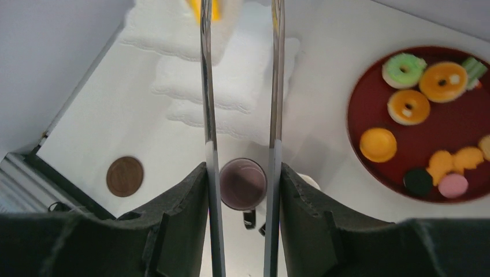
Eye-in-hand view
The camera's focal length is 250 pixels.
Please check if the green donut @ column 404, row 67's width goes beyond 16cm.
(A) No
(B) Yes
(A) No

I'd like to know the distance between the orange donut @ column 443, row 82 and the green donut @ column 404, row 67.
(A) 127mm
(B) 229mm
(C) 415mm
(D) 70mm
(D) 70mm

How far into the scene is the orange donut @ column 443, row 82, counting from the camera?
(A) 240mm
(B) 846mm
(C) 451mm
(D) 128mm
(C) 451mm

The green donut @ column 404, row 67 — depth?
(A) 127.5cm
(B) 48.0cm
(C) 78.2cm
(B) 48.0cm

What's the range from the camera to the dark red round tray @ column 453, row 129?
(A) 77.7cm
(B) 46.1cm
(B) 46.1cm

